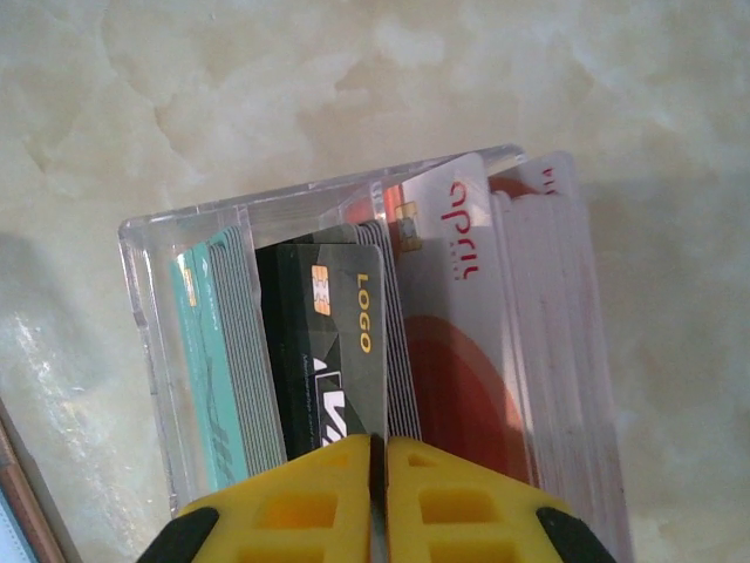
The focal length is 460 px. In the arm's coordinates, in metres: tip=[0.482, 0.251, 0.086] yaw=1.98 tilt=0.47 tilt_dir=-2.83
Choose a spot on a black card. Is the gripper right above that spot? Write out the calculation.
Black card: at (334, 352)
Going straight down, the gripper lands at: (366, 388)
Gap right in the image ≈ -0.010 m
Gap up in the image ≈ 0.021 m
Image right, in the arm's axes = (cos(yaw), sin(yaw)) = (cos(1.98), sin(1.98)) = (-0.398, 0.917)
Image up, in the arm's axes = (-sin(yaw), cos(yaw)) = (-0.917, -0.398)
Move = gap right × image right + gap up × image up = -0.010 × (-0.398, 0.917) + 0.021 × (-0.917, -0.398) = (-0.015, -0.018) m
New position = tip + move = (0.482, 0.251) + (-0.015, -0.018) = (0.467, 0.233) m
Length of the move = √((-0.015)² + (-0.018)²) = 0.023 m
Lined up (within 0.02 m)? 0.023 ≥ 0.02, so no
